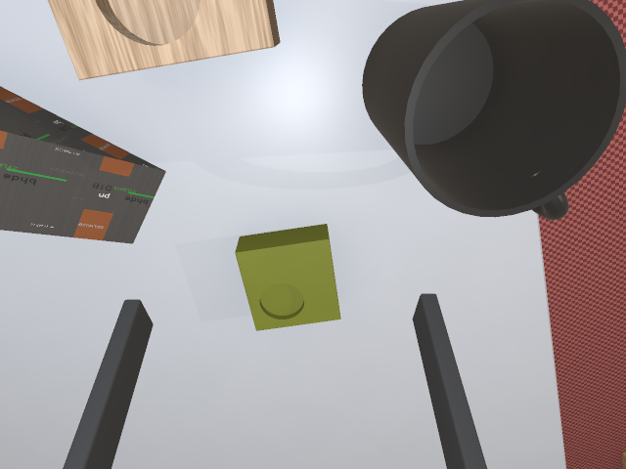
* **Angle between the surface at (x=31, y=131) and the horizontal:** 90°
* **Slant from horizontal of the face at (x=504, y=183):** 90°
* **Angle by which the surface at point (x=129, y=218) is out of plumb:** 57°
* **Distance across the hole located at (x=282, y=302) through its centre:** 3.1 cm
